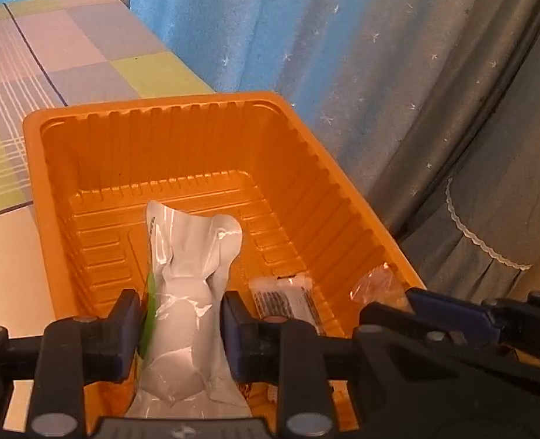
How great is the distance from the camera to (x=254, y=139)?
37.1cm

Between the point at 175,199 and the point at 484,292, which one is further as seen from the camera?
the point at 484,292

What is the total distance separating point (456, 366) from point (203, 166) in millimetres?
306

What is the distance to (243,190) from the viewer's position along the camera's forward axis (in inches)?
14.64

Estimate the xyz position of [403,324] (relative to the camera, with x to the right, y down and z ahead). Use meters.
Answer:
(0.059, 0.045, 0.178)

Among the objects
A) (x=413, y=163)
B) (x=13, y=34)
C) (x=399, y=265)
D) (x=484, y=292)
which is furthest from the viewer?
(x=413, y=163)

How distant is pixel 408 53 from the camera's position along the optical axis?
93.2 centimetres

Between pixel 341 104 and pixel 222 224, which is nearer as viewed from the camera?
pixel 222 224

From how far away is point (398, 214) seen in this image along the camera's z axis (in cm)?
140.7

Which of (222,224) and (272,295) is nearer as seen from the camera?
(222,224)

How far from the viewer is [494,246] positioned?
1089 millimetres

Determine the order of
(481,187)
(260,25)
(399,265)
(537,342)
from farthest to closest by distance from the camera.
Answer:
(481,187) → (260,25) → (399,265) → (537,342)

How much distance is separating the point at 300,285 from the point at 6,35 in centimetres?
44.9

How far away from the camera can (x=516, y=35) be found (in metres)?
0.940

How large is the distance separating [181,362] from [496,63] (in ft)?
3.845

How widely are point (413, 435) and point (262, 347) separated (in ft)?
0.160

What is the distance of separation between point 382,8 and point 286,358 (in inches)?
37.68

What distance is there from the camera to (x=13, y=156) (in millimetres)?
313

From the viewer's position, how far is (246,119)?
35.9cm

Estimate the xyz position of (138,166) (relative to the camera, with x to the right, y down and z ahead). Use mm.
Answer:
(-102, -41, 328)

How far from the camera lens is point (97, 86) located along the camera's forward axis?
1.330 feet

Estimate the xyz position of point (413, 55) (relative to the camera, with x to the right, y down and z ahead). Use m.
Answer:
(0.347, -0.368, 0.925)

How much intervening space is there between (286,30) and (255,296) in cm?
72.2
